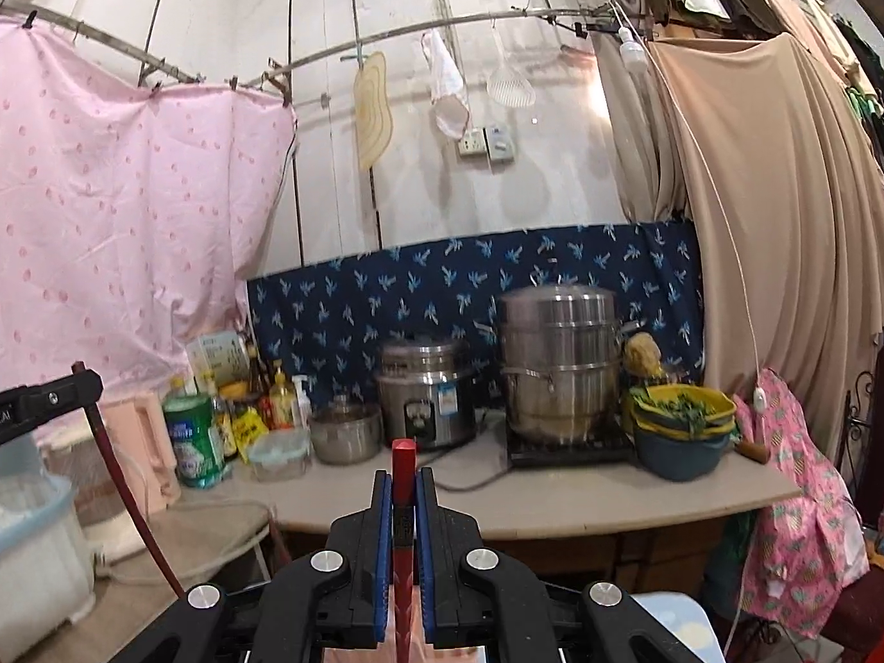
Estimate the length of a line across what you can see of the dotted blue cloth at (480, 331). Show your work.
Actual size: about 50.5 cm
Endpoints: (469, 237), (489, 404)
Size in the image = sqrt((489 - 469)^2 + (404 - 237)^2) = 168 px
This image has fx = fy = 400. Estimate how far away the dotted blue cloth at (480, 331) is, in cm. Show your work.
Depth = focal length * actual size / size in the image = 400 * 50.5 / 168 = 120.2 cm
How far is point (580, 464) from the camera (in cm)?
78.0
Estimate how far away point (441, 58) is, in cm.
83.9
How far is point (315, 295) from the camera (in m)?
1.225
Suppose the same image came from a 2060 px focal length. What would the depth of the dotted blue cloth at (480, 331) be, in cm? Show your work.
Depth = focal length * actual size / size in the image = 2060 * 50.5 / 168 = 619.2 cm
